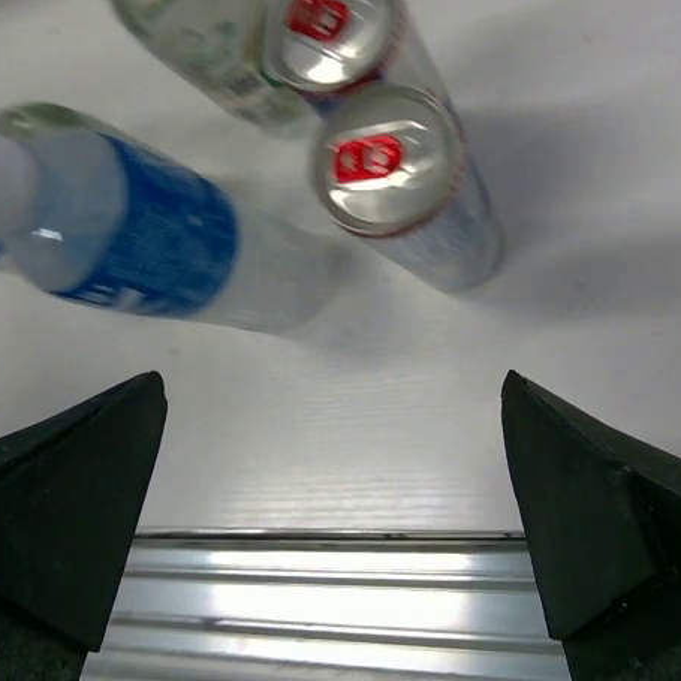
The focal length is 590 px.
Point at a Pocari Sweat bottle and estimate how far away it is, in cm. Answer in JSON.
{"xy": [102, 220], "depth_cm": 19.7}
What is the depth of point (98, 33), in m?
0.434
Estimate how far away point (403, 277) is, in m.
0.331
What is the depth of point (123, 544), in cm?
12.5
